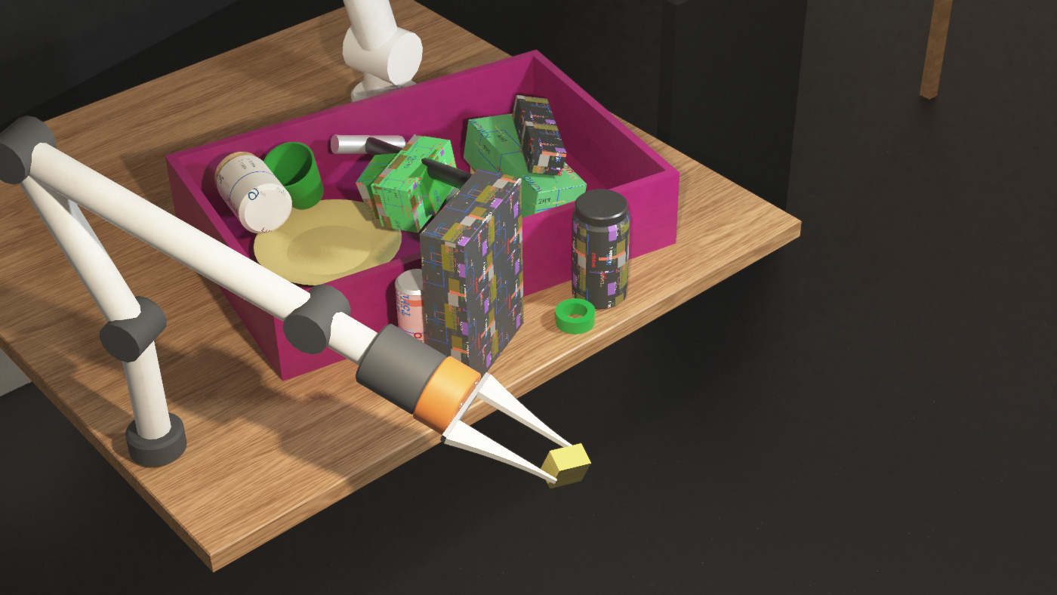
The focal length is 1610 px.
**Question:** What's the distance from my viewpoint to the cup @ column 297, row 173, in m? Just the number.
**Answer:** 2.33

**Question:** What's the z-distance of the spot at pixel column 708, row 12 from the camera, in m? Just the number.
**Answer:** 3.32

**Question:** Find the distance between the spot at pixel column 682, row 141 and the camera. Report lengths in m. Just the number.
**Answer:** 3.47

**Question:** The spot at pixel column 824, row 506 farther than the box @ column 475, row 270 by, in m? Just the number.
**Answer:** 1.20

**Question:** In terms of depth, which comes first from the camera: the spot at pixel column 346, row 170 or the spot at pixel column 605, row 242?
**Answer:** spot at pixel column 605, row 242

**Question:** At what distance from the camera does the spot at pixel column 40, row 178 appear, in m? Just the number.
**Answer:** 1.72

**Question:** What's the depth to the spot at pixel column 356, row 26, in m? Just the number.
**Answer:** 2.44

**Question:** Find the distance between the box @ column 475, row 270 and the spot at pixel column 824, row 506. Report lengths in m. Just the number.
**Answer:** 1.43

